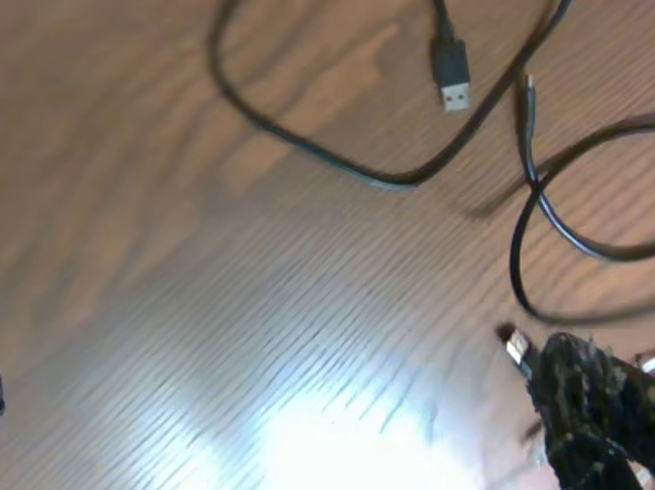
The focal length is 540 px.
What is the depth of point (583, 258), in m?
0.292
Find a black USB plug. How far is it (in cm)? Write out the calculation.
Position in the image: (448, 48)
Endpoints: (446, 42), (457, 109)
Size in pixels = sqrt((457 - 446)**2 + (109 - 42)**2) = 68 px
Physical size ~ 3.4 cm
Depth = focal length * physical size / size in pixels = 540 * 3.4 / 68 = 27.0 cm
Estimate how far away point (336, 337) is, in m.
0.285
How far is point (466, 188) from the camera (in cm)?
28.1
